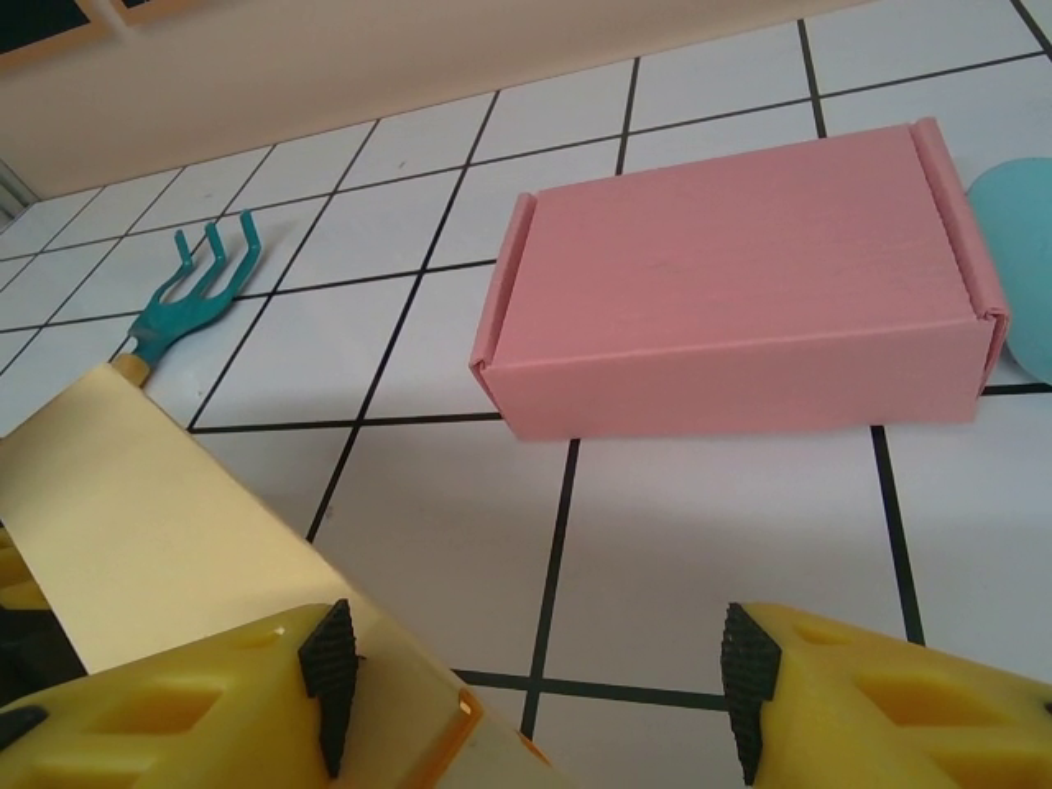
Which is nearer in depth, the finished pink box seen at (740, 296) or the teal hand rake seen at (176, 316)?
The finished pink box.
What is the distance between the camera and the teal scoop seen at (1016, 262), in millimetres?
Approx. 212 mm.
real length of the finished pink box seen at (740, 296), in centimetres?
Approx. 15.6 cm.
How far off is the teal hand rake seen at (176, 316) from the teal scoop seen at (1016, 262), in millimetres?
Approx. 407 mm.
